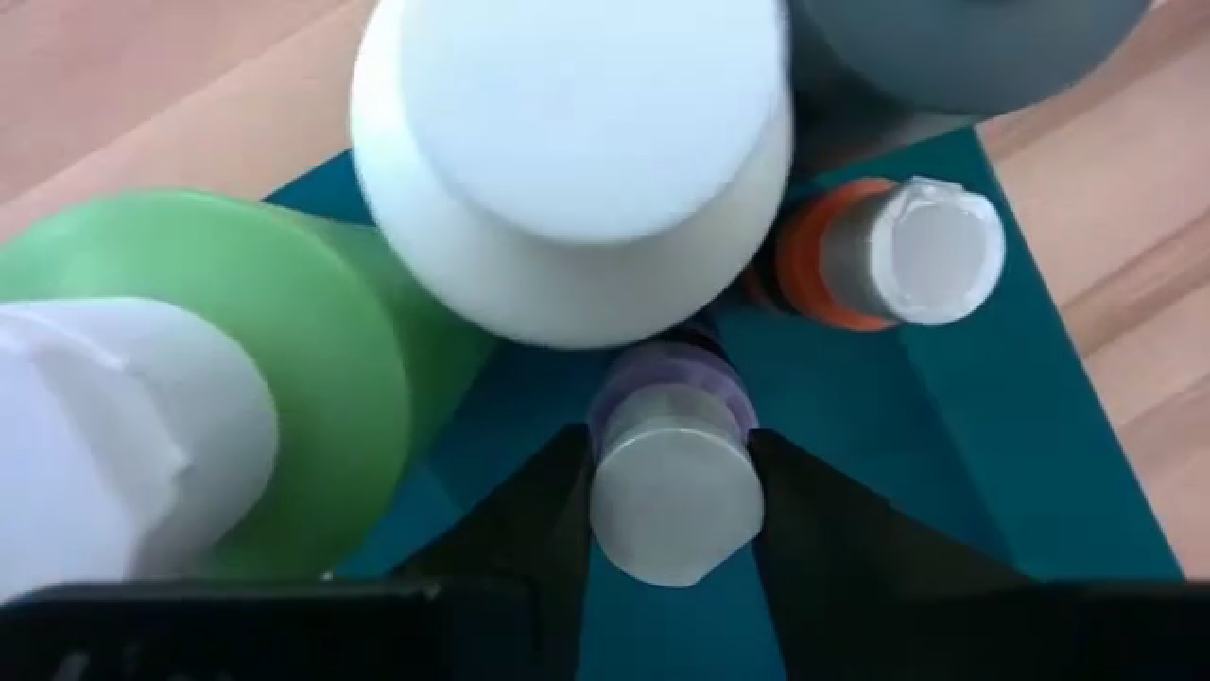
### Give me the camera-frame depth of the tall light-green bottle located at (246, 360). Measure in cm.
Around 5.7cm.

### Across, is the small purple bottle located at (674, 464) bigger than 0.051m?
No.

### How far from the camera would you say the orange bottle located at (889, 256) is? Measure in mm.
Around 111mm.

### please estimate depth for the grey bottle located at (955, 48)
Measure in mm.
Around 70mm.

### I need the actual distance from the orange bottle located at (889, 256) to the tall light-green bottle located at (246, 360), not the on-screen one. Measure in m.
Around 0.102m.

